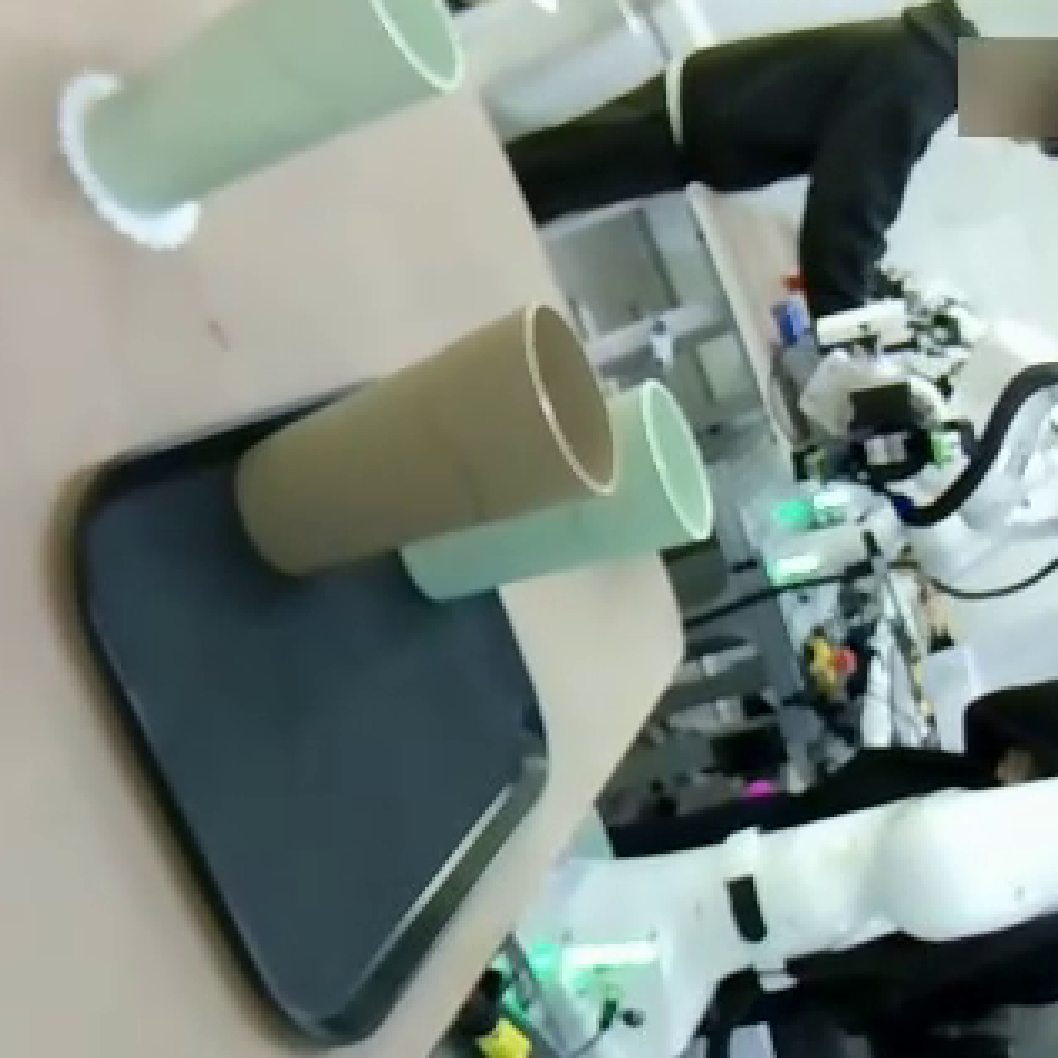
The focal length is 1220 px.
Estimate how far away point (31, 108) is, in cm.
47.5
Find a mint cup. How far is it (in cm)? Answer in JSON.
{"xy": [343, 38], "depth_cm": 43.6}
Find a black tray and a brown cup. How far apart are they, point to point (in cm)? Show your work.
Black tray: pixel (336, 724), depth ~ 57.4 cm
Brown cup: pixel (493, 430), depth ~ 47.5 cm
Offset across the image ~ 13.7 cm
Depth offset = 57.4 - 47.5 = 9.9 cm
Straight-line distance = sqrt(offset across the image**2 + depth offset**2) = sqrt(13.7**2 + 9.9**2) = 16.9 cm
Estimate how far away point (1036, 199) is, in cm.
413.6
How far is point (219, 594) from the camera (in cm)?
51.9
